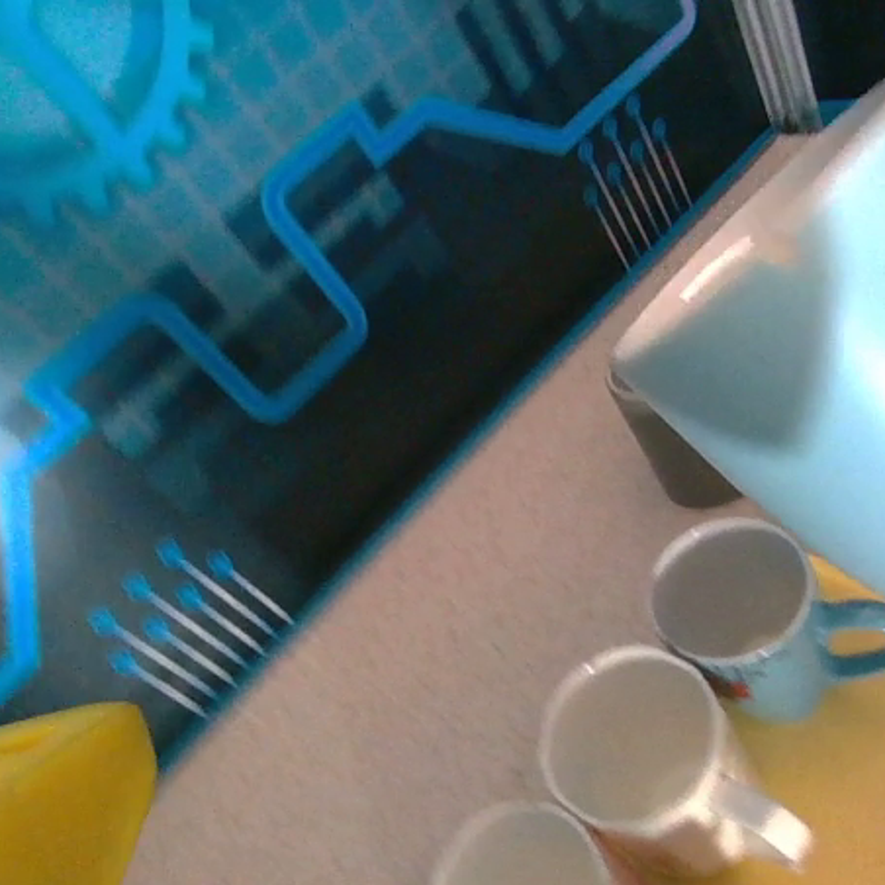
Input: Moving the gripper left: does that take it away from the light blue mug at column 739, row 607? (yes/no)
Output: Yes
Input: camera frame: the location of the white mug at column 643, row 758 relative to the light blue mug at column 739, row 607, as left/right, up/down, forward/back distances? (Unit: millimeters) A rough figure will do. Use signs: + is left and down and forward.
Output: +55, +62, -39
